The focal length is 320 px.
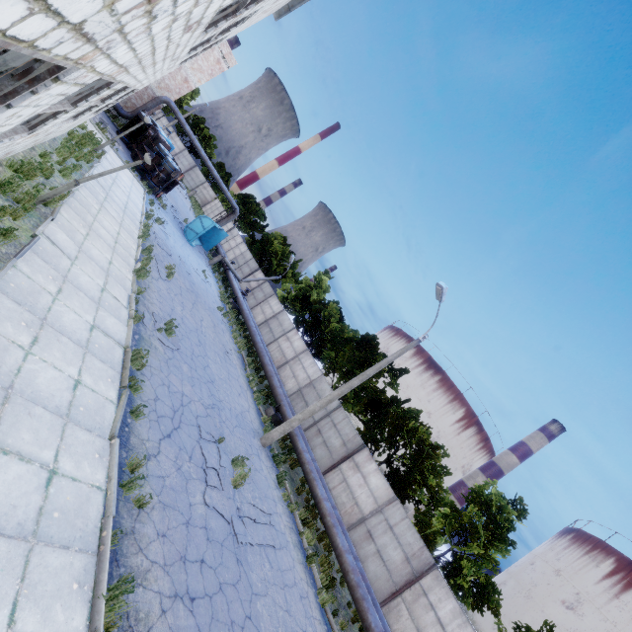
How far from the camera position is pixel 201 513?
24.5 ft

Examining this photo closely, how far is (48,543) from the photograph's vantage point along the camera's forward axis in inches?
165

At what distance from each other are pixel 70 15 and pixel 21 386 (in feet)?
18.5

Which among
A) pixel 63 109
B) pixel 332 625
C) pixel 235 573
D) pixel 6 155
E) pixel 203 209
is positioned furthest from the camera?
pixel 203 209

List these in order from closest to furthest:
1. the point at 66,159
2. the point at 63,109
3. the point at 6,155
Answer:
the point at 63,109 < the point at 6,155 < the point at 66,159

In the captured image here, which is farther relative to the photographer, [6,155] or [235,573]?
[6,155]

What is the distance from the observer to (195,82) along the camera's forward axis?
29609 millimetres

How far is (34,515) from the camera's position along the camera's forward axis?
4223 millimetres

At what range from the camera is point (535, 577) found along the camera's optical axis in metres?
62.8

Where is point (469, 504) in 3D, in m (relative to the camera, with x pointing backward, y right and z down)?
(-16.53, 8.03, 9.84)

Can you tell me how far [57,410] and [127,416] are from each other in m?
1.70

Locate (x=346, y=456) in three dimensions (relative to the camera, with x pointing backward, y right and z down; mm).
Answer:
(-17094, 1629, 7612)

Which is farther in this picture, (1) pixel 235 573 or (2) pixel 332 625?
(2) pixel 332 625

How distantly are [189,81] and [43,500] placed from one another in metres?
35.8

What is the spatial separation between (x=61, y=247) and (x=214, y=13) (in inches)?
283

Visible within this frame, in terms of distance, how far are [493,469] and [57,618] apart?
254ft

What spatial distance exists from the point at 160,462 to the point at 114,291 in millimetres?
5528

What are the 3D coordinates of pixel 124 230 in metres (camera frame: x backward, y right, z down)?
(-14.02, -8.48, -3.79)

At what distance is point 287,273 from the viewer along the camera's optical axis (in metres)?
41.6

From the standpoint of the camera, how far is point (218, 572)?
682 centimetres

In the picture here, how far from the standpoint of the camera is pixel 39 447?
15.8 ft

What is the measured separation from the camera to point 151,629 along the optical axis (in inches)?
188

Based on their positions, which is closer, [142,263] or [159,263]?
[142,263]
